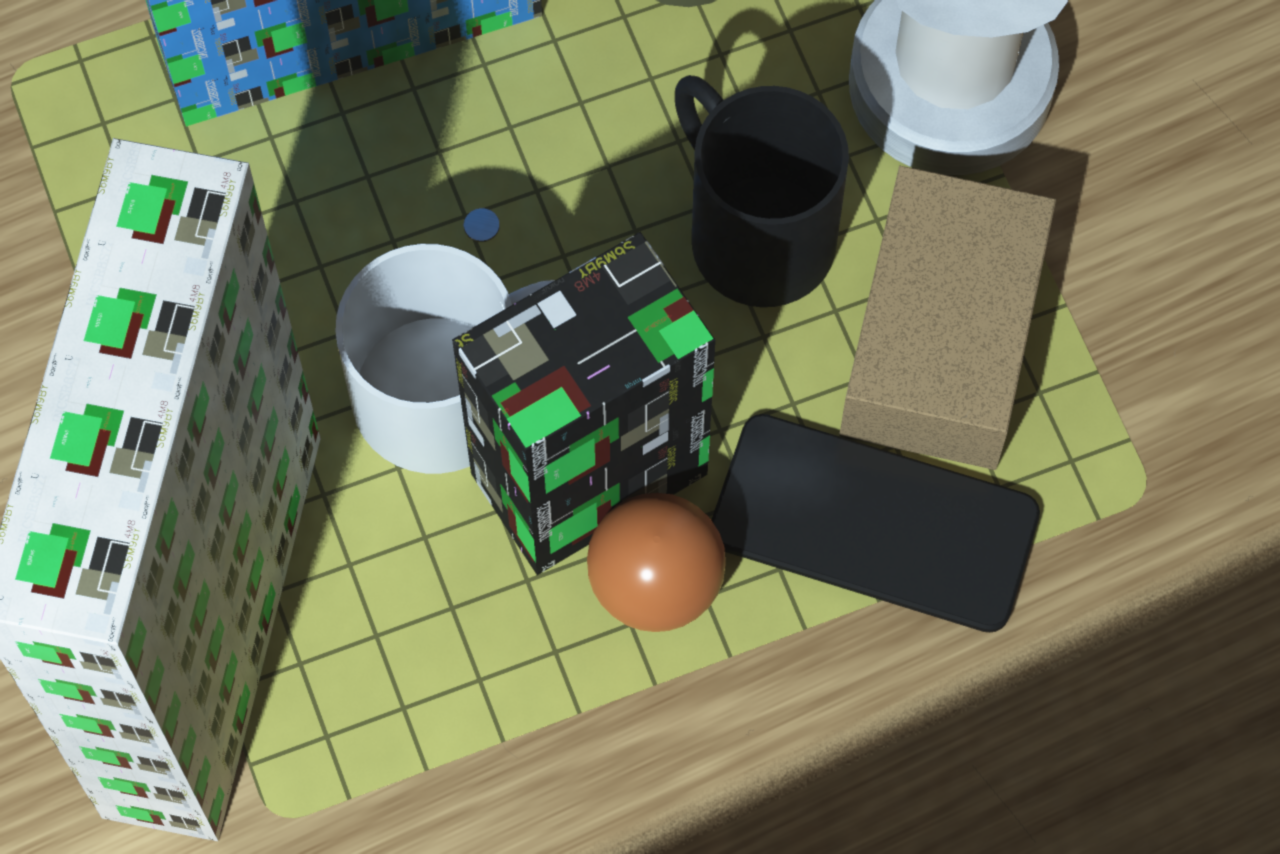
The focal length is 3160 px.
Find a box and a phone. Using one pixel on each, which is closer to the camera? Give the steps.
Box: at (586, 399), depth ~ 140.0 cm
Phone: at (876, 522), depth ~ 155.5 cm
Depths: 140.0 < 155.5
Closer to the camera: box
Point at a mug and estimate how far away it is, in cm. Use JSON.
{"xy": [763, 177], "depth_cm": 162.8}
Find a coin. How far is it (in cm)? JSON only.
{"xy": [481, 225], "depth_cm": 162.0}
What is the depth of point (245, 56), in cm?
159.7
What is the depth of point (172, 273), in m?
1.27
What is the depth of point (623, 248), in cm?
142.7
